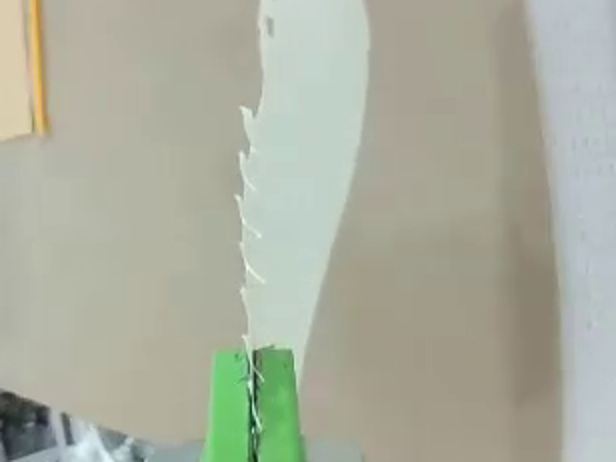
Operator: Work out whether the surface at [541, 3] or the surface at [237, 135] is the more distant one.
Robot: surface at [237, 135]
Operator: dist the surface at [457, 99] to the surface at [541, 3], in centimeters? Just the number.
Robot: 11.7
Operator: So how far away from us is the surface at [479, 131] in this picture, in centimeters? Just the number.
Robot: 36.5
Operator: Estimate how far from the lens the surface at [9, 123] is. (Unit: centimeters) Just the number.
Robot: 71.5
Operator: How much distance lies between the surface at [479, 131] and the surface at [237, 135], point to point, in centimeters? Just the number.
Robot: 18.2
